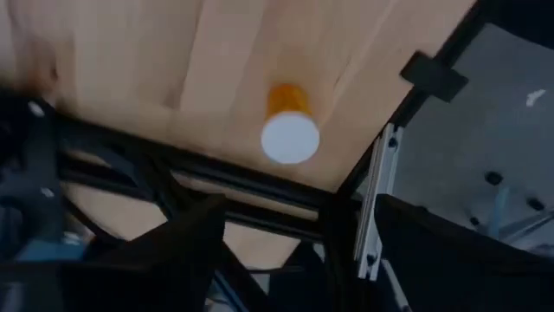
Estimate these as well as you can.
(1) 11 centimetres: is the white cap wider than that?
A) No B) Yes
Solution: A)
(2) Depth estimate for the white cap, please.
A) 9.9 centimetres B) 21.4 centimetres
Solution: B)
